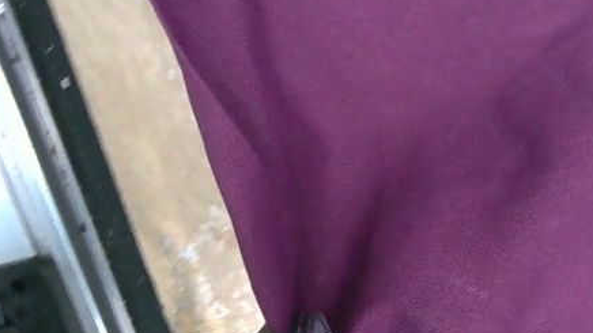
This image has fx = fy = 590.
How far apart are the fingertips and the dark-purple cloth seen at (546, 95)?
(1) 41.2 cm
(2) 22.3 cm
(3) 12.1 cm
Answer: 3
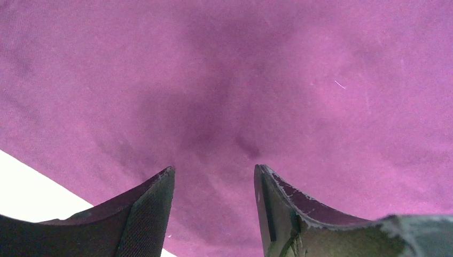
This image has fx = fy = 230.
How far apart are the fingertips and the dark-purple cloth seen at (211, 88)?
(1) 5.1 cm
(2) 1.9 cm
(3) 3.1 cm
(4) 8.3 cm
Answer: 1
